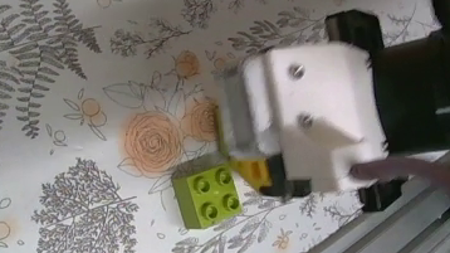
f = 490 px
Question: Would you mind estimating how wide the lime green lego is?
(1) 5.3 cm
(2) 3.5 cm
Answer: 2

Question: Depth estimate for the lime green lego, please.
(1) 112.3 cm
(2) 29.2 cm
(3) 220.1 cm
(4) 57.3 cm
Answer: 2

